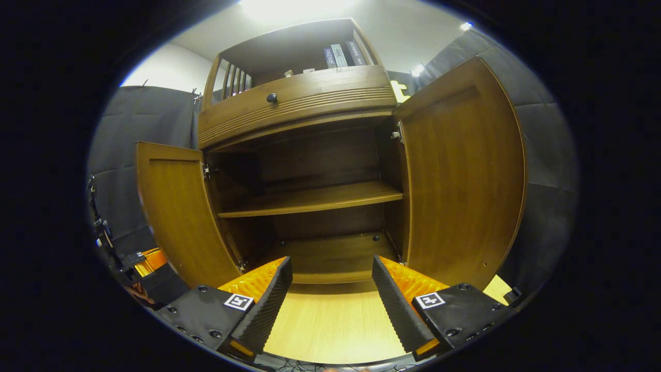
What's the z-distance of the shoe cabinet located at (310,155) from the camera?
From the lens, the shoe cabinet located at (310,155) is about 22.8 inches away.
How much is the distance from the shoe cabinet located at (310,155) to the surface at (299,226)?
In the real scene, the shoe cabinet located at (310,155) and the surface at (299,226) are separated by 12.4 inches, point to point.
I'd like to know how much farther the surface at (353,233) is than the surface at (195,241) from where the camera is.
In this image, the surface at (353,233) is behind the surface at (195,241) by roughly 14.5 inches.
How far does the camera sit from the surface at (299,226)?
Measured from the camera, the surface at (299,226) is 24.9 inches away.
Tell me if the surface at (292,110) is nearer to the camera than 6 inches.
No
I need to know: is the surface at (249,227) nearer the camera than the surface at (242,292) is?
No
